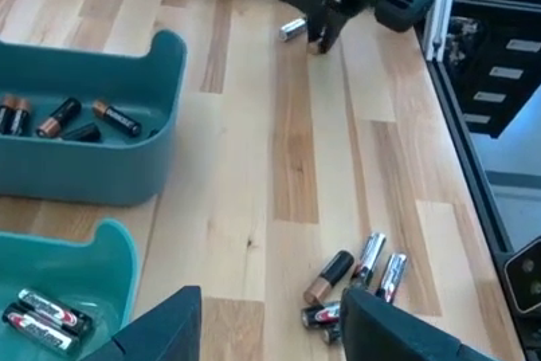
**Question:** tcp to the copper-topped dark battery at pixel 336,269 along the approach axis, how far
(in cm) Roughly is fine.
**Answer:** approximately 19cm

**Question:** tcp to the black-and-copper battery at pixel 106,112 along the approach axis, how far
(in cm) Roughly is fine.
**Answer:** approximately 30cm

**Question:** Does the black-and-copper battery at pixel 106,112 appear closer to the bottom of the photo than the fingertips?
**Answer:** no

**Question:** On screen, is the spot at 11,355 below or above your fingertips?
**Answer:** below

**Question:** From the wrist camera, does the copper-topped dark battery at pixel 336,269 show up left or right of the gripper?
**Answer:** right

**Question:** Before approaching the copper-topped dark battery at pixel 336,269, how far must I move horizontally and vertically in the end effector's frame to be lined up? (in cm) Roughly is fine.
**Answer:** right 6cm and down 8cm

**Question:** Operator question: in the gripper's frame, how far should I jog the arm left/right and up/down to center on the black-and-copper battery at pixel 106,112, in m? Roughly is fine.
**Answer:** left 0.13m and up 0.03m

